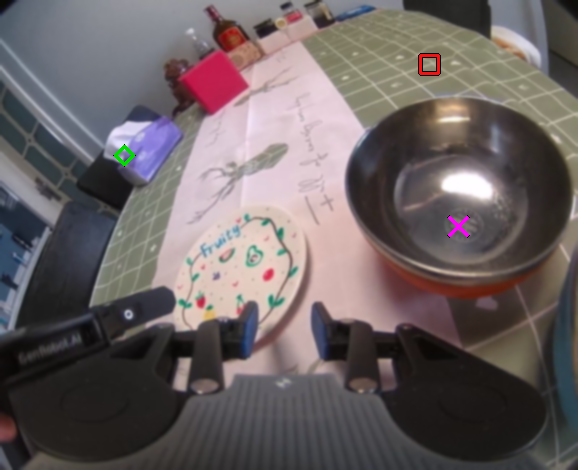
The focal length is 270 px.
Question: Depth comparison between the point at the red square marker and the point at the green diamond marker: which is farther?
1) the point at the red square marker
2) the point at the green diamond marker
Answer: 2)

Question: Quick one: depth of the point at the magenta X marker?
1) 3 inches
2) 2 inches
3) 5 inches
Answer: 3)

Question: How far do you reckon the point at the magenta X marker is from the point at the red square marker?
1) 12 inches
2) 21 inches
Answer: 1)

